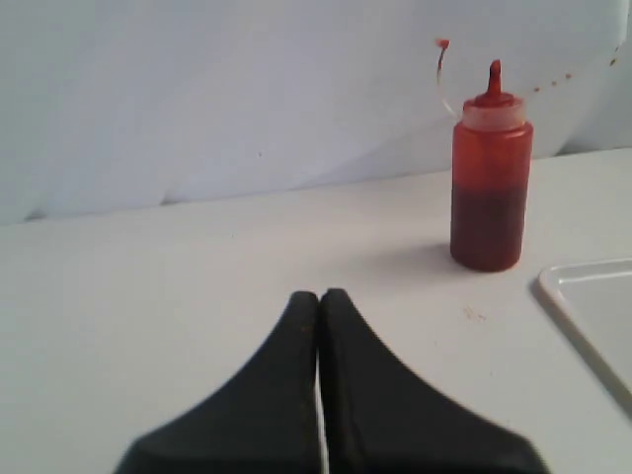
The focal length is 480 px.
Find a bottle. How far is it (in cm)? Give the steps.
Location: (491, 182)
Endpoints: (483, 270), (497, 61)
Span in pixels = √((497 − 483)² + (270 − 61)²) = 209 px
Real span ≈ 20.1 cm
Depth = focal length × real span / span in pixels = 480 × 20.1 / 209 = 46.2 cm
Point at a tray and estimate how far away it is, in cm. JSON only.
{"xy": [583, 286], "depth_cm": 45.5}
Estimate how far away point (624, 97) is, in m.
0.70
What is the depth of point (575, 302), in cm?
43.6
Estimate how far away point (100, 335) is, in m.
0.46
